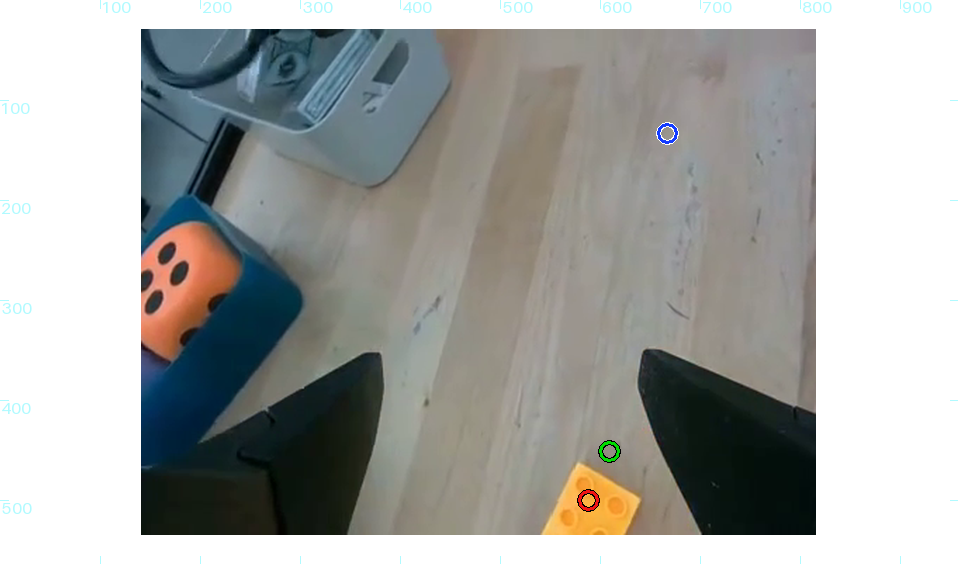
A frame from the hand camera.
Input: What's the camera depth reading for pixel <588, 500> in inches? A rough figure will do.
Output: Around 8 inches.
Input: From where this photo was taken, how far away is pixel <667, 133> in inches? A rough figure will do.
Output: Around 11 inches.
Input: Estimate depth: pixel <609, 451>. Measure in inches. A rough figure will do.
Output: Around 9 inches.
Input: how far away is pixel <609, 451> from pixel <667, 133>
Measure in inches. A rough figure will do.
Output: Around 8 inches.
